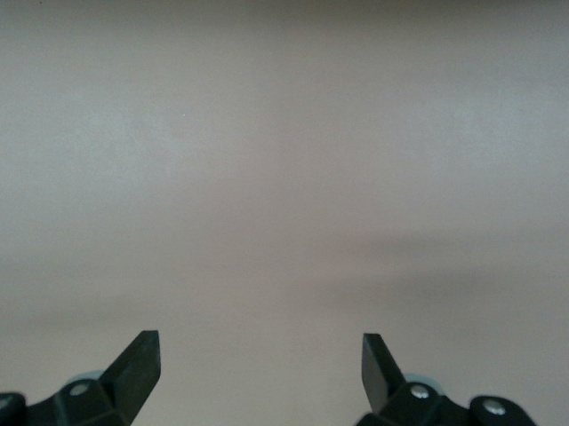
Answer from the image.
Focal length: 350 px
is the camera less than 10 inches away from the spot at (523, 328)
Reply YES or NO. NO
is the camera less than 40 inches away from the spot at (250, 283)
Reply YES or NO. YES
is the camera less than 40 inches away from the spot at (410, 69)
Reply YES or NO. YES
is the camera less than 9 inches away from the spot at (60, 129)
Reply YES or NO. NO
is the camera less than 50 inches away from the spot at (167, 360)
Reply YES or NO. YES
